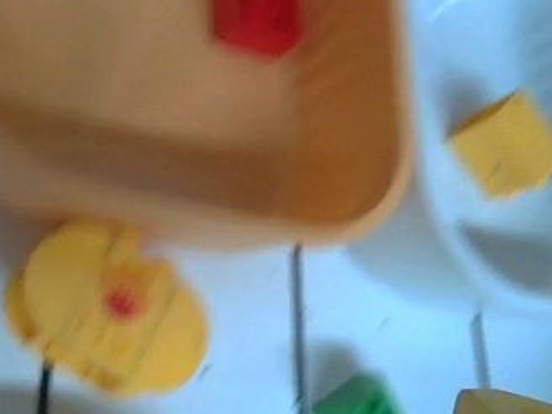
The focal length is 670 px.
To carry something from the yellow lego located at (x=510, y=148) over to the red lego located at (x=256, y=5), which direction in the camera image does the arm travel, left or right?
left
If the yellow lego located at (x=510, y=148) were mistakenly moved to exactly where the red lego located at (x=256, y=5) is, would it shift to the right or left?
left
